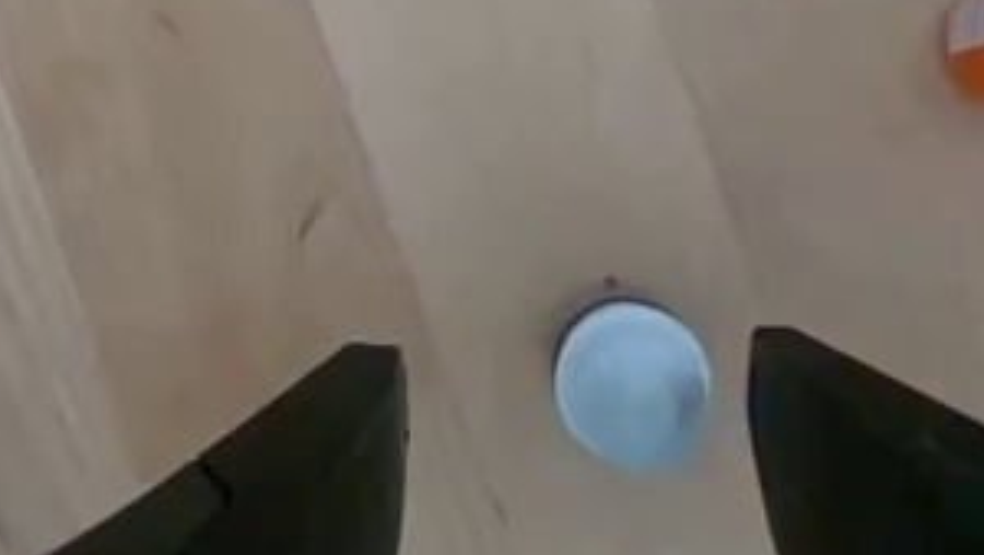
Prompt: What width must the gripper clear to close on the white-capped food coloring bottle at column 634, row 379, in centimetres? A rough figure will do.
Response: 2 cm

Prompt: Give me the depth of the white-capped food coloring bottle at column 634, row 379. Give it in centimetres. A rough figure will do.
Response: 11 cm

